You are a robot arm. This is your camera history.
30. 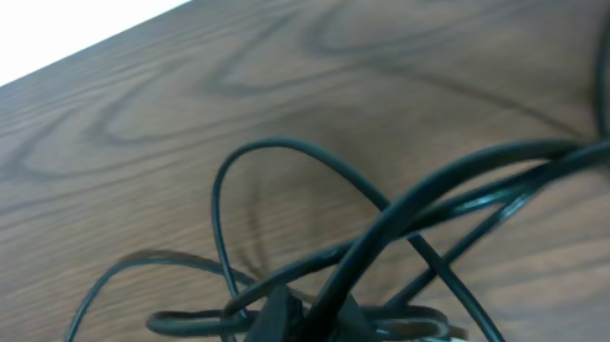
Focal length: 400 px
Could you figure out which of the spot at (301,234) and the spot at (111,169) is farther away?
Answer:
the spot at (111,169)
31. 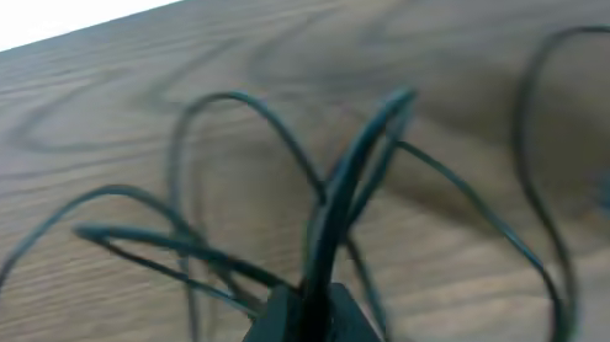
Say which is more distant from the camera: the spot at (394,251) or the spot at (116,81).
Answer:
the spot at (116,81)
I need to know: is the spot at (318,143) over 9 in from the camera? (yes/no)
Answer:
yes
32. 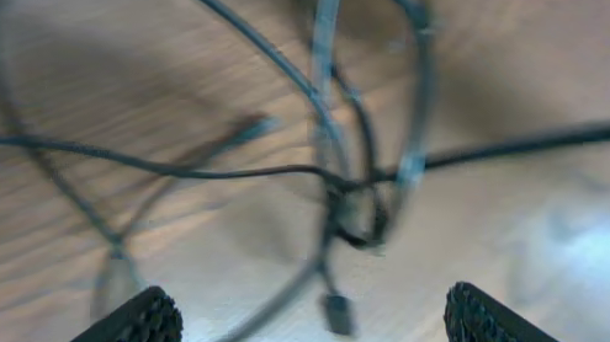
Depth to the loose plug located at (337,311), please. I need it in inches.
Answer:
about 11.6 in
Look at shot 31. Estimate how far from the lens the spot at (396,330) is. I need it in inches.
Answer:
about 10.1 in
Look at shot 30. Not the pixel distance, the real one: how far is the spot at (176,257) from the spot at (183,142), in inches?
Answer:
about 3.7 in
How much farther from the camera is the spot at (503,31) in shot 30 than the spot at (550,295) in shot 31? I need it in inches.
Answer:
1.6 in
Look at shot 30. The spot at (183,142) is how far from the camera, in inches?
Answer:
about 12.8 in
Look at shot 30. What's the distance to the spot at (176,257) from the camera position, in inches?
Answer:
about 11.6 in
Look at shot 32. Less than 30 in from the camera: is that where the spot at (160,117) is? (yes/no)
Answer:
yes
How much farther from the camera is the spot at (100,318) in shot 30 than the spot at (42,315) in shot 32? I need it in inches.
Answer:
2.4 in
